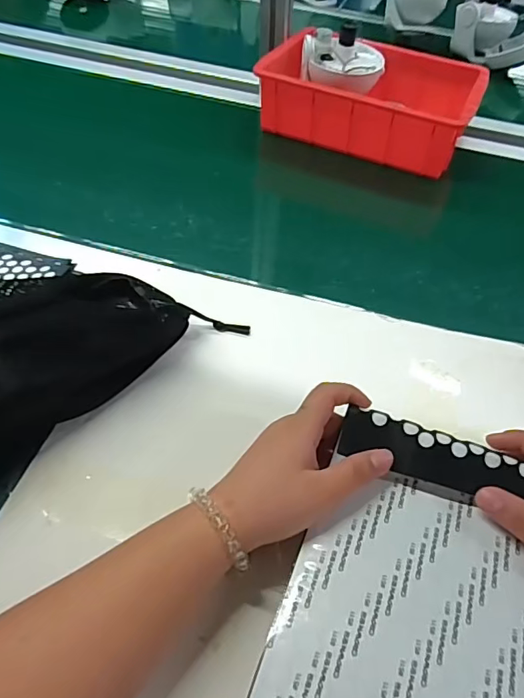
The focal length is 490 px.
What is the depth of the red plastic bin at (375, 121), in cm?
71.3
